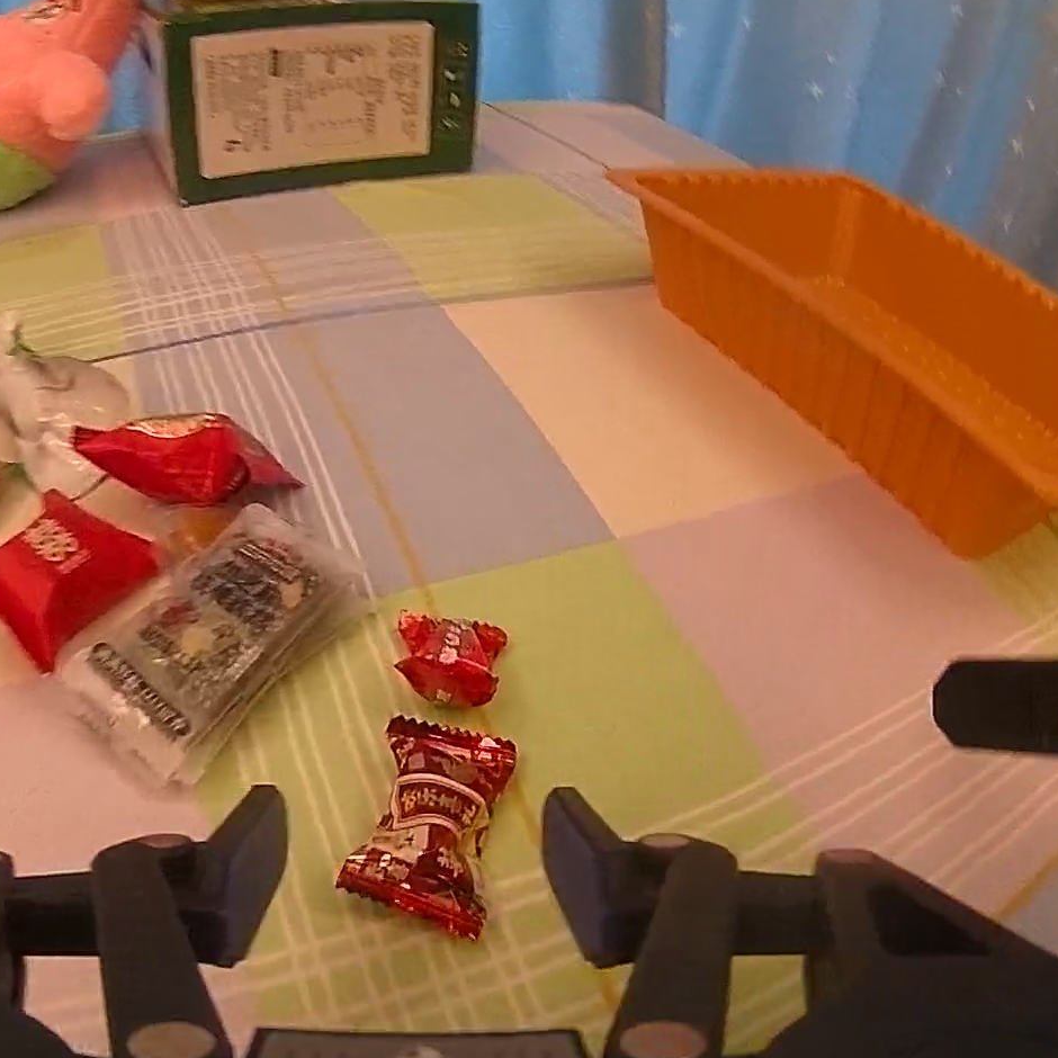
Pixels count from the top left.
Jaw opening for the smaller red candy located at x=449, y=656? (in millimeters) It measures about 24 mm.
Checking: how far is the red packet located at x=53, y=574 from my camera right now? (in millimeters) Depth: 222 mm.
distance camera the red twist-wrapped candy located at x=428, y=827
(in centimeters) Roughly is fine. The depth is 19 cm.
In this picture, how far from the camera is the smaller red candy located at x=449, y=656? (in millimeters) Roughly 218 mm.
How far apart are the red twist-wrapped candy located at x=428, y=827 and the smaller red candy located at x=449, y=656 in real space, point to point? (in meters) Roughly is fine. roughly 0.05 m
